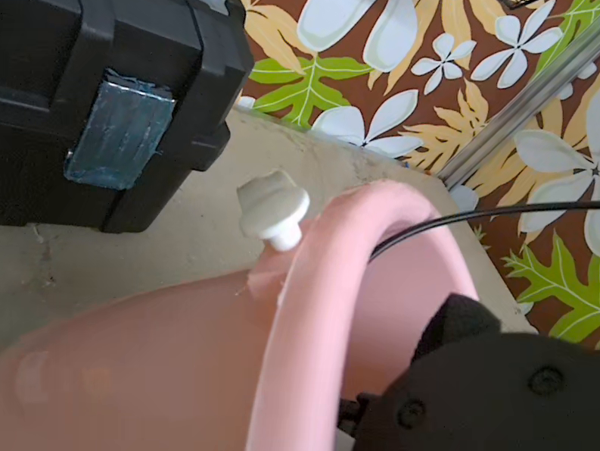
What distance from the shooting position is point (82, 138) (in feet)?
0.96

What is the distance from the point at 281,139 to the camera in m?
0.65

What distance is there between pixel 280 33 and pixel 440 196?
0.41 meters

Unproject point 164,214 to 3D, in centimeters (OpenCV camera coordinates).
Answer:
(-11.9, -0.9, 44.4)

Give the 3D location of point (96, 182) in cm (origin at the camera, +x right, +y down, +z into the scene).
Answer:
(-13.1, -2.6, 32.1)

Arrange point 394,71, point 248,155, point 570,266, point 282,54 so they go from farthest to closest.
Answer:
point 570,266 → point 394,71 → point 282,54 → point 248,155

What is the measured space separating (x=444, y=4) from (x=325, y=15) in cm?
17.1

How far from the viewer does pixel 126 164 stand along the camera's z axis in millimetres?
319

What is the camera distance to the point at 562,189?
0.84 meters

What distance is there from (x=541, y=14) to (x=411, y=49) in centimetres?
21.0

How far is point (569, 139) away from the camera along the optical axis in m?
0.84

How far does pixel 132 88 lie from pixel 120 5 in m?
0.04

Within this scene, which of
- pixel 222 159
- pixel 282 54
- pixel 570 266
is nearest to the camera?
pixel 222 159

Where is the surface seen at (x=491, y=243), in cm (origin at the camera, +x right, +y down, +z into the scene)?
(34.1, 2.9, 92.1)

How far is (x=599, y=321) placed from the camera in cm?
76.9

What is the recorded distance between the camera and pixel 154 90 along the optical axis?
294mm

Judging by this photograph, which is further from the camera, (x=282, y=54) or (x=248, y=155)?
(x=282, y=54)

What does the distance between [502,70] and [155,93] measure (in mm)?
685

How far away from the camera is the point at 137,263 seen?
39.5cm

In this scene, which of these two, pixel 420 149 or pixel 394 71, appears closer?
pixel 394 71

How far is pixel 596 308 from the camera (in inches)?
30.52

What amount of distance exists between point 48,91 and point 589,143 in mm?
806
